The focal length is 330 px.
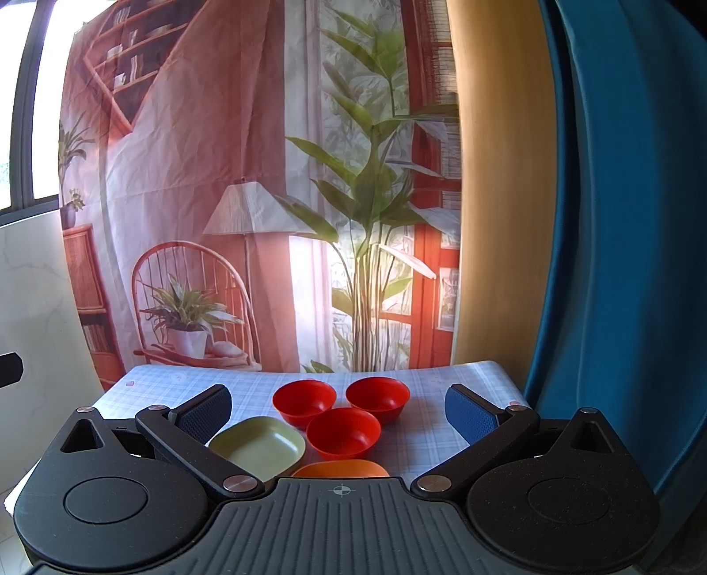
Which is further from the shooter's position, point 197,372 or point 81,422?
point 197,372

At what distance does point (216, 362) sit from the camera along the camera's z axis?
0.890 metres

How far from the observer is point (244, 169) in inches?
27.35

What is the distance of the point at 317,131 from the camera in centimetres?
64.8

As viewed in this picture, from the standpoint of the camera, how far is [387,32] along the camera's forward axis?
0.541 m

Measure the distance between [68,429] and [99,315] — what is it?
3.694 feet

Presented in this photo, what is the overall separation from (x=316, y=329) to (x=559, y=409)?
58.3cm

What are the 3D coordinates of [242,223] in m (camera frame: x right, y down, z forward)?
(-0.226, -0.204, 0.742)

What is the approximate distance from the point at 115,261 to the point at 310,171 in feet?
2.137

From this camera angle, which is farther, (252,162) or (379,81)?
(252,162)

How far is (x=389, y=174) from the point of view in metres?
0.662

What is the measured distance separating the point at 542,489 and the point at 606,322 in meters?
0.418

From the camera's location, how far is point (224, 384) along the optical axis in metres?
0.720

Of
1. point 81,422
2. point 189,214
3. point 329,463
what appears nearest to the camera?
point 81,422

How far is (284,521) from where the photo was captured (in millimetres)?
47

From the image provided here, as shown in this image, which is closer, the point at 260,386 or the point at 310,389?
the point at 310,389

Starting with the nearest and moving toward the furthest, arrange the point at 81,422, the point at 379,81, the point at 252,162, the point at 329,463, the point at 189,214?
the point at 81,422 → the point at 329,463 → the point at 379,81 → the point at 252,162 → the point at 189,214

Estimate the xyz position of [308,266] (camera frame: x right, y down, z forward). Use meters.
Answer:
(-0.070, -0.100, 0.765)

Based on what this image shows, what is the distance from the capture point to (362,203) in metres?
0.694

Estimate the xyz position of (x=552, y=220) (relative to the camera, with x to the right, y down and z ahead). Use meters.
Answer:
(0.523, -0.218, 0.666)

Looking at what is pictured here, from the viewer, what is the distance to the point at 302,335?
83.5cm

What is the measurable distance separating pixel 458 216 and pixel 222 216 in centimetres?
54.6

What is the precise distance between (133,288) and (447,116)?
956 millimetres
